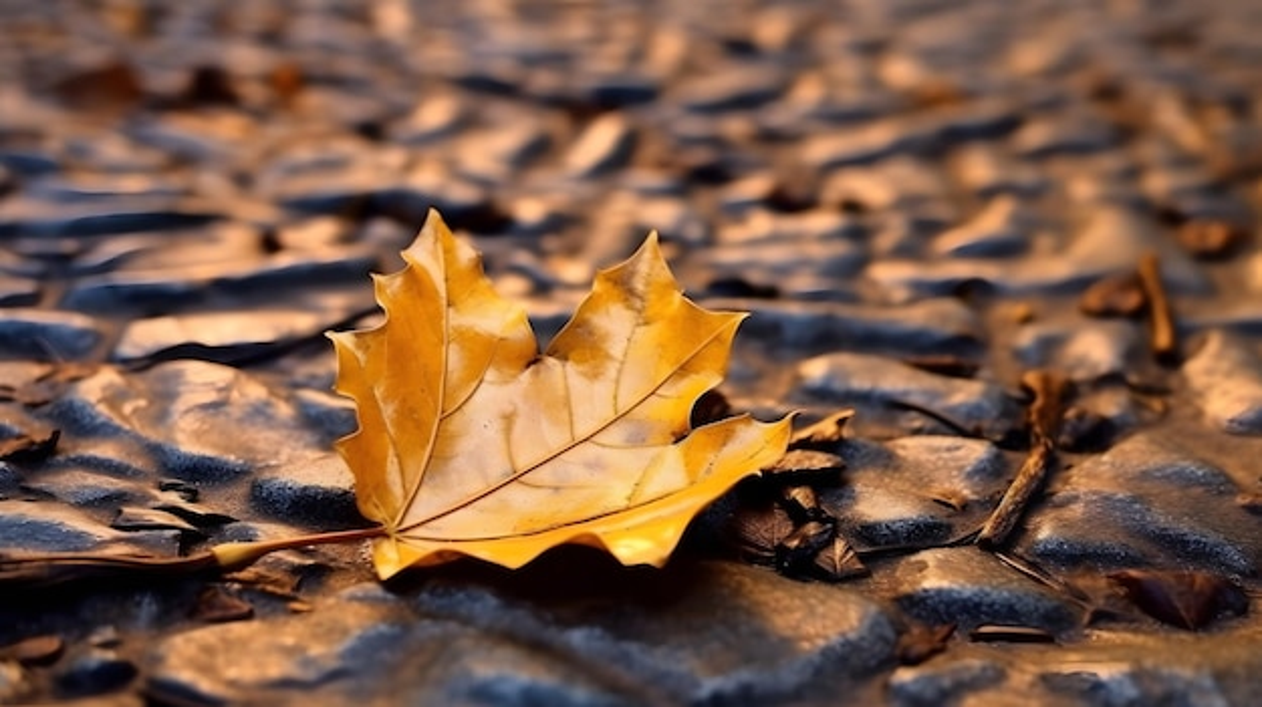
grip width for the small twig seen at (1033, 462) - 0.6 centimetres
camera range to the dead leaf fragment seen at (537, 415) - 42.6 centimetres
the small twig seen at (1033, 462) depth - 46.5 centimetres
